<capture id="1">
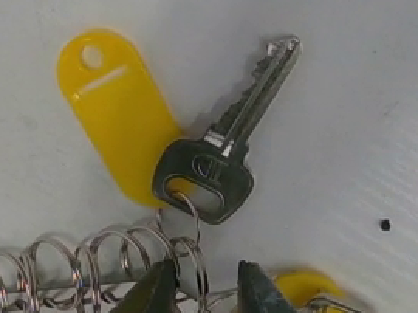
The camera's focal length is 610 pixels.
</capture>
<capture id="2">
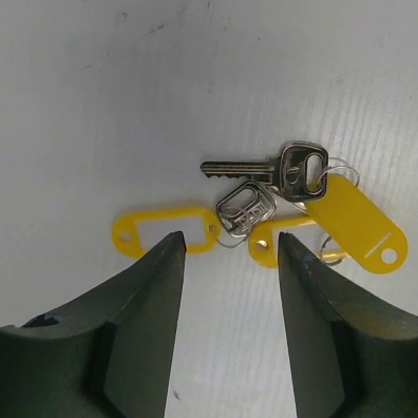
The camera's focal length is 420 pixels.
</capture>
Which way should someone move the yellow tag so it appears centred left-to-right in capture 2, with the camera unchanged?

left

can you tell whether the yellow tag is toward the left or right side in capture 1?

left

